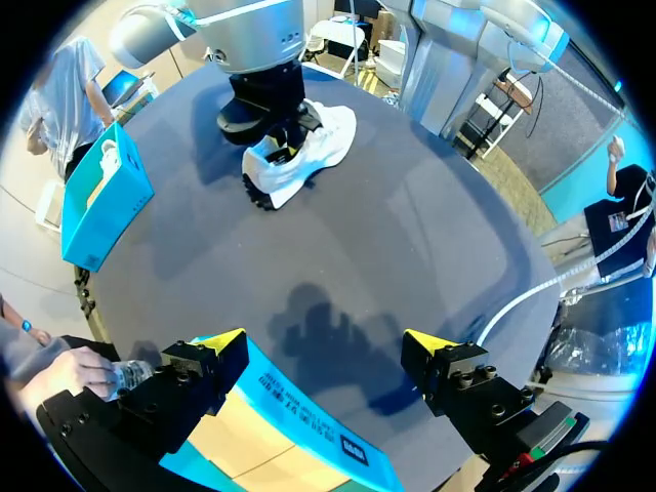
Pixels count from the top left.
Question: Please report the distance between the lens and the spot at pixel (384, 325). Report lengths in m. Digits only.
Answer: 0.339

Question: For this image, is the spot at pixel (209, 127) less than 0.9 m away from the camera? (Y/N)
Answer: Y

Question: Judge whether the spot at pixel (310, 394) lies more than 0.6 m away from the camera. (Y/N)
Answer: N

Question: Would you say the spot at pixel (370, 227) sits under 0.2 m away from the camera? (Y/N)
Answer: N

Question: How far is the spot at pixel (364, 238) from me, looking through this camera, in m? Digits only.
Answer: 0.382

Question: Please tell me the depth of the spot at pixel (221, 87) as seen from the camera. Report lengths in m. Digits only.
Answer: 0.533

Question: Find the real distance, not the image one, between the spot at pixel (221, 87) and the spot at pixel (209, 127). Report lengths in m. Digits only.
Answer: 0.243

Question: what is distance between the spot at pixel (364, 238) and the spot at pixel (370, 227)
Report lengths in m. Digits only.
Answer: 0.026

